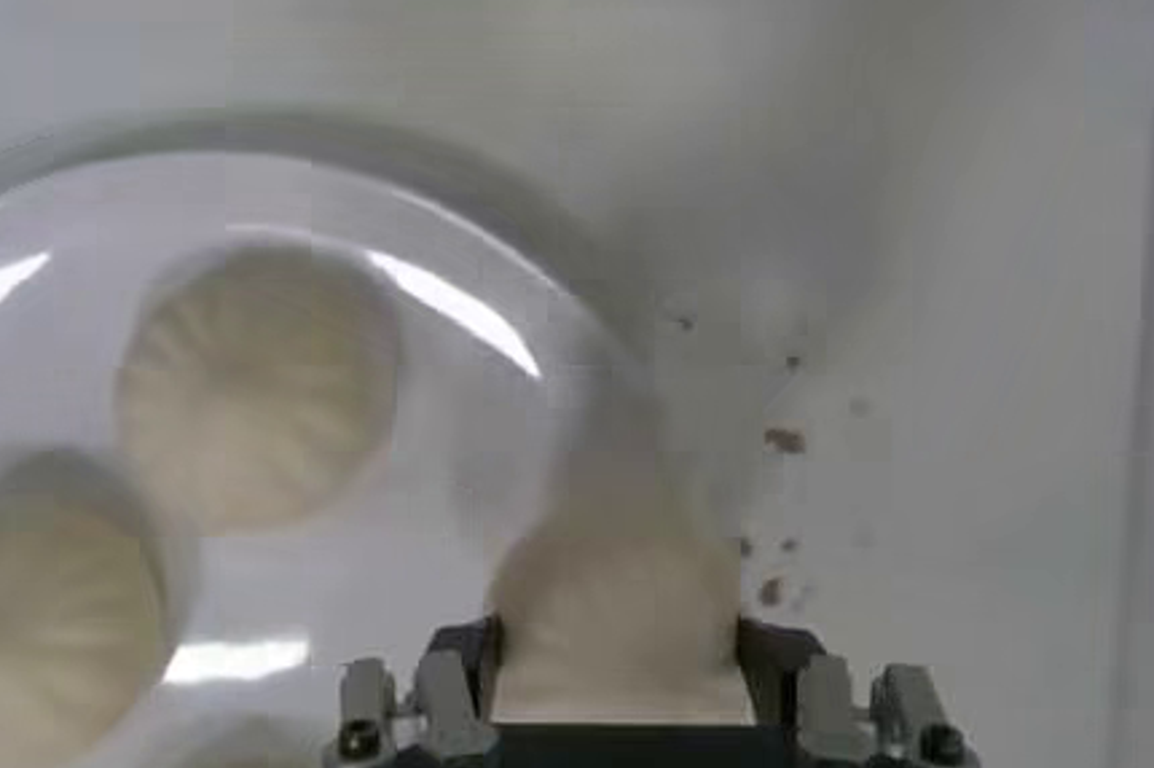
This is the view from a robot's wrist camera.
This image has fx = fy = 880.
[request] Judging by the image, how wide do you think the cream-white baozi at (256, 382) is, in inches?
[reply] 4.2 in.
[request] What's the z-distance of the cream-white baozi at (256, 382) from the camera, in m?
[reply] 0.318 m.
